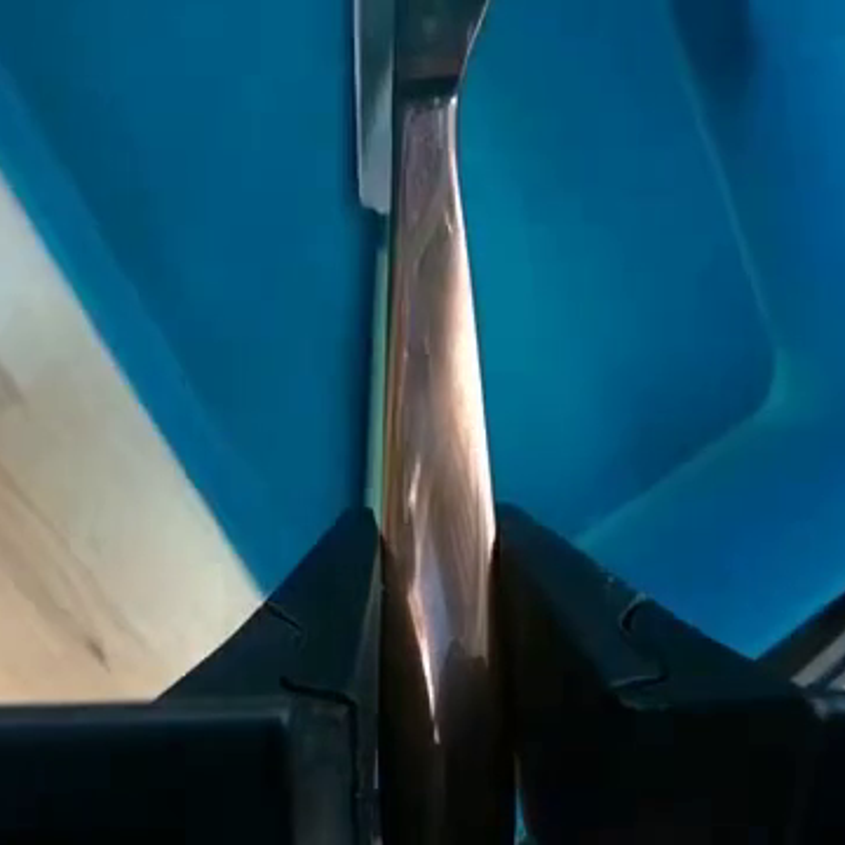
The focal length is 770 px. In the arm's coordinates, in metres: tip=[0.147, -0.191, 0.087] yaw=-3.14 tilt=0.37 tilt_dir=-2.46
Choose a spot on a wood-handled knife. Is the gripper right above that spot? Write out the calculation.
Wood-handled knife: at (430, 402)
Where the gripper would land: (303, 443)
Gap right in the picture ≈ -0.006 m (measured parallel to the ground, though from here the point appears right of the landing spot)
Gap up in the picture ≈ 0.022 m
Picture right, in the arm's axes = (cos(yaw), sin(yaw)) = (cos(-3.14), sin(-3.14)) = (-1.000, -0.002)
Picture up, in the arm's axes = (-sin(yaw), cos(yaw)) = (0.002, -1.000)
Move = gap right × picture right + gap up × picture up = -0.006 × (-1.000, -0.002) + 0.022 × (0.002, -1.000) = (0.006, -0.022) m
Goal = tip + move = (0.147, -0.191) + (0.006, -0.022) = (0.153, -0.213) m
Length of the move = √(0.006² + (-0.022)²) = 0.023 m
Lined up (within 0.02 m)? 0.023 ≥ 0.02, so no
